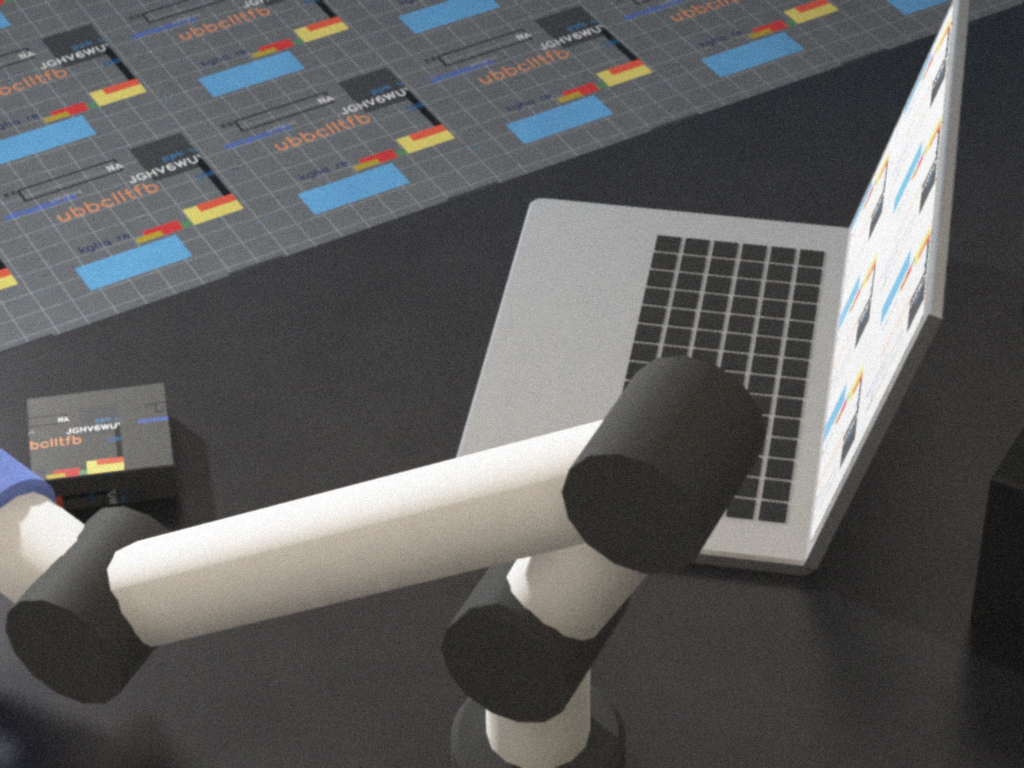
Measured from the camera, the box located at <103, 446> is 159 cm away.
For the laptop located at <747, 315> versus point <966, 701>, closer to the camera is point <966, 701>.
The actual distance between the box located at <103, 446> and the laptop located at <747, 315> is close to 42 cm.
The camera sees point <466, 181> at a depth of 301 cm.
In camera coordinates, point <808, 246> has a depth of 175 cm.
